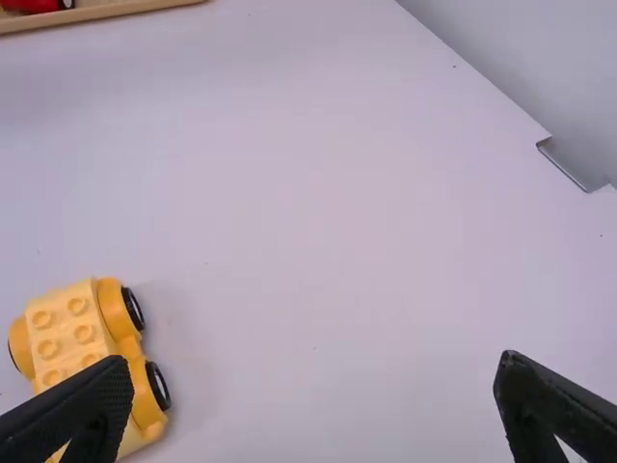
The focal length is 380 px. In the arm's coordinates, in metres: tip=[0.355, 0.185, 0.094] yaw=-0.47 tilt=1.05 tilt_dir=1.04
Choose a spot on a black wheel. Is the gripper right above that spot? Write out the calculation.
Black wheel: pixel (155, 376)
Spot straight below the gripper: (287, 436)
Gap right in the picture ≈ -0.070 m
Gap up in the picture ≈ 0.025 m
Picture right, in the arm's axes = (cos(yaw), sin(yaw)) = (cos(-0.47), sin(-0.47)) = (0.892, -0.453)
Picture up, in the arm's axes = (-sin(yaw), cos(yaw)) = (0.453, 0.892)
Move = gap right × picture right + gap up × picture up = -0.070 × (0.892, -0.453) + 0.025 × (0.453, 0.892) = (-0.051, 0.054) m
Goal = tip + move = (0.355, 0.185) + (-0.051, 0.054) = (0.304, 0.239) m
Length of the move = √((-0.051)² + 0.054²) = 0.074 m
Lined up (within 0.02 m)? 0.074 ≥ 0.02, so no
